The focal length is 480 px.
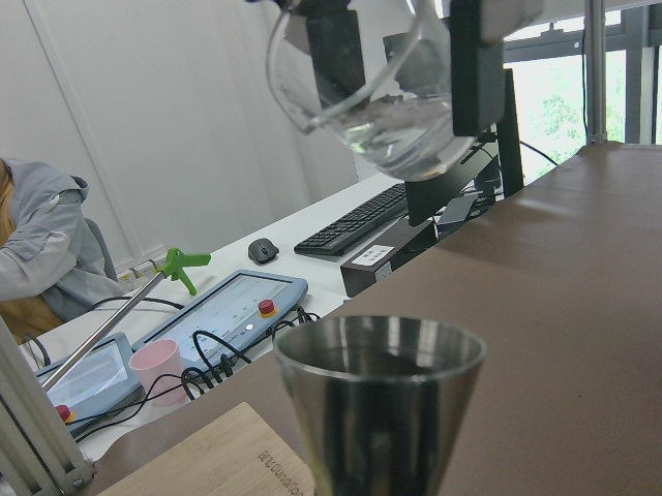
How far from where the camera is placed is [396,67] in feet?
0.583

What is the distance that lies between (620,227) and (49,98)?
2.221m

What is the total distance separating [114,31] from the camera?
7.119 ft

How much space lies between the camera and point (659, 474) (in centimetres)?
37.3

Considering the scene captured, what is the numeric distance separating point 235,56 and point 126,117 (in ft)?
2.069

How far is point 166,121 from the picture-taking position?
7.842 feet

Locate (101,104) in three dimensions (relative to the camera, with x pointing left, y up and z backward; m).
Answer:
(1.052, 0.669, -2.201)

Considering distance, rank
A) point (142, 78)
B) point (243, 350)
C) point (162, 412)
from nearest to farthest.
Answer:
point (162, 412)
point (243, 350)
point (142, 78)

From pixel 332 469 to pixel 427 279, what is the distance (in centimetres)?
53.1

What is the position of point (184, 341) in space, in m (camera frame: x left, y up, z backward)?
(0.265, -0.164, -0.869)

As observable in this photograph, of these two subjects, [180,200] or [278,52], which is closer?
[278,52]

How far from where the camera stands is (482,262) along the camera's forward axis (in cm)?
73.0

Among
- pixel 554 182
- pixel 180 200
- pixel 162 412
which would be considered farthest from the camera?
pixel 180 200

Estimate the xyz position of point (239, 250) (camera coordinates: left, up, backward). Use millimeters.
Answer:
(246, 0, -1284)

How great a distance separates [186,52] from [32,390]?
2.276 m

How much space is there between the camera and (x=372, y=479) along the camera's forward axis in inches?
8.26

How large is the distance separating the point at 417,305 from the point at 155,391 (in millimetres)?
416

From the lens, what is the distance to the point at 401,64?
178 mm

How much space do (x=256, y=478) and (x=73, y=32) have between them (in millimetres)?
2253

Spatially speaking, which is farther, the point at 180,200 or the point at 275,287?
the point at 180,200

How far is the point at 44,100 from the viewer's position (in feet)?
6.763

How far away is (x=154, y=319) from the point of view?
101.6cm

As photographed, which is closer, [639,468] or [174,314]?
[639,468]
